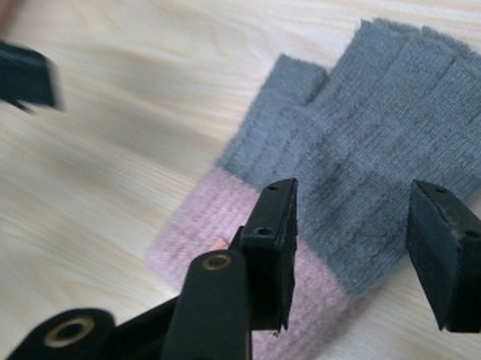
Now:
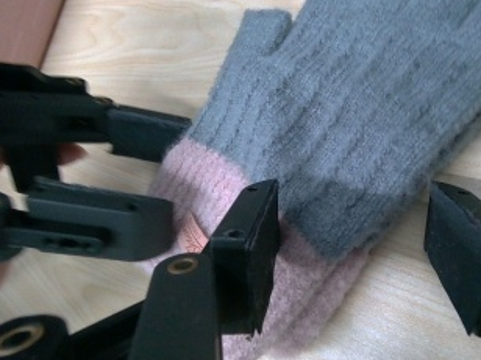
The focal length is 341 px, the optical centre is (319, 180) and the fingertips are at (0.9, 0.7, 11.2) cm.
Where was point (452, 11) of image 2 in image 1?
[466, 109]
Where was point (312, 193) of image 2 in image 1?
[342, 240]
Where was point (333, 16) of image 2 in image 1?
[366, 84]
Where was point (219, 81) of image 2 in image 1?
[253, 119]
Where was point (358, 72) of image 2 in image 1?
[387, 143]
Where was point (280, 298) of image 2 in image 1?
[302, 321]
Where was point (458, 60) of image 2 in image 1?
[467, 151]
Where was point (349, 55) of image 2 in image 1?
[379, 125]
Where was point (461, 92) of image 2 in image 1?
[468, 178]
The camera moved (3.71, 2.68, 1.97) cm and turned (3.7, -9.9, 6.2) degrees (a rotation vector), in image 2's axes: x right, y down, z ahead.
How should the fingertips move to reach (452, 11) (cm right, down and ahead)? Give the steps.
In image 1: (466, 109)
Lens distortion: small
With the camera's turn undone = (466, 109) rotated by (-3.7, 9.9, -6.2) degrees = (531, 106)
Shift in y = 106 − 11 = 95 px
Pixels from centre = 106 − 180 = -74 px
Depth = (focal length × move down − pixels from centre × move ahead) / shift = (341 × 2.68 − (-74) × 1.97) / 95 = (913.88 − (-145.78)) / 95 = 1059.66 / 95 = 11.2 cm
Right of the camera = (x − centre x) × depth / focal length = (452 − 319) × 11.2 / 341 = 4.4 cm
Down from the camera = (y − centre y) × depth / focal length = (11 − 180) × 11.2 / 341 = -5.6 cm
Offset = (right, down, depth) − fingertips = (4.4, -5.6, 11.2) − (0.9, 0.7, 11.2) = (3.5, -6.3, 0.0) cm
Is that point where the fingertips would close? no
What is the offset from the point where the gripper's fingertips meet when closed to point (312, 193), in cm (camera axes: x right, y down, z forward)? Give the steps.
In image 1: (342, 240)
Lens distortion: small
With the camera's turn undone = (342, 240) rotated by (-3.7, 9.9, -6.2) degrees = (411, 259)
Shift in x = 411 − 312 = 99 px
Pixels from centre = 411 − 319 = 92 px
Depth = (focal length × move right − pixels from centre × move ahead) / shift = (341 × 3.71 − 92 × 1.97) / 99 = (1265.11 − 181.24) / 99 = 1083.87 / 99 = 10.9 cm
Right of the camera = (x − centre x) × depth / focal length = (312 − 319) × 10.9 / 341 = -0.2 cm
Down from the camera = (y − centre y) × depth / focal length = (193 − 180) × 10.9 / 341 = 0.4 cm
Offset = (right, down, depth) − fingertips = (-0.2, 0.4, 10.9) − (0.9, 0.7, 11.2) = (-1.1, -0.3, -0.3) cm
Is that point where the fingertips would close? yes
